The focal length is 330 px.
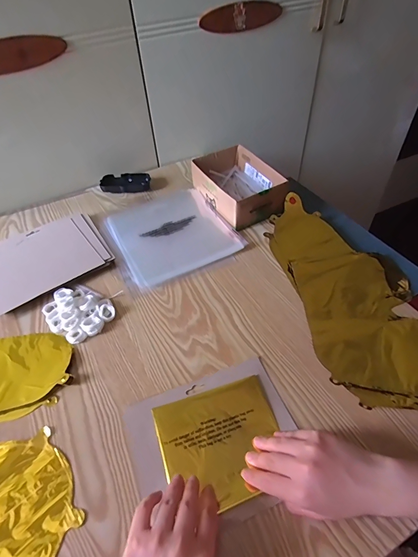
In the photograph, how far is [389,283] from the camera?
1.874 ft

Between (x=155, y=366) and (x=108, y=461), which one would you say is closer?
(x=108, y=461)

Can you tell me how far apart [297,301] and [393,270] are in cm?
19.6

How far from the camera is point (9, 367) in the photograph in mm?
478

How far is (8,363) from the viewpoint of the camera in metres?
0.48

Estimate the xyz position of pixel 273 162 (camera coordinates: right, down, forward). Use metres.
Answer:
(0.212, -0.381, 1.095)

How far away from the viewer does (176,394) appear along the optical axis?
444 mm

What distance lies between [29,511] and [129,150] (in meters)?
0.73

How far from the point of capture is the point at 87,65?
0.69 meters

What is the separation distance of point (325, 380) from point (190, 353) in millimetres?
189

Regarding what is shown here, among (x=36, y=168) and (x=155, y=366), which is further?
(x=36, y=168)

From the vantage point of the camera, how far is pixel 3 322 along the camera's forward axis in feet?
1.76

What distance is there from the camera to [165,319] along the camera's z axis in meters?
0.53

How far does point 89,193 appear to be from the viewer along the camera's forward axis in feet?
2.55

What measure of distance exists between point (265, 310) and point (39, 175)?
2.046ft

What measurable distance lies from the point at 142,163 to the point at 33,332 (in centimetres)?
50.4

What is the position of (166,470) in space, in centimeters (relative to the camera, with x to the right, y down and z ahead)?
(-4.8, 21.8, 37.9)

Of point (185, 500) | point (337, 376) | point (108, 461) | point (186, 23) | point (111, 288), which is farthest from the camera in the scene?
point (186, 23)

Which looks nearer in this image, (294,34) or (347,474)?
(347,474)

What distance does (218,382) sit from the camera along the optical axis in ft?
1.48

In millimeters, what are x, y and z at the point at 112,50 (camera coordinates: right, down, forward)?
(-194, -460, 675)

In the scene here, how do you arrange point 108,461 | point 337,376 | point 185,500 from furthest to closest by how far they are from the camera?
1. point 337,376
2. point 108,461
3. point 185,500

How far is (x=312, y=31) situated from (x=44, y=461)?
3.332ft
